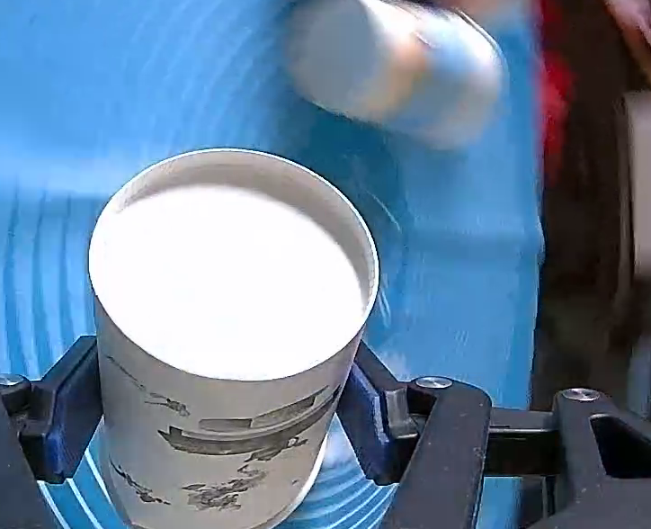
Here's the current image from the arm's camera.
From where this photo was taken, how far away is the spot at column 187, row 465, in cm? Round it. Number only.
11
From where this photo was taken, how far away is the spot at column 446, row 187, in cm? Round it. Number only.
42
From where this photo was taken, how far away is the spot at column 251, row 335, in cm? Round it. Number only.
10
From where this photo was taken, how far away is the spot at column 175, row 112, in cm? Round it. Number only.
22
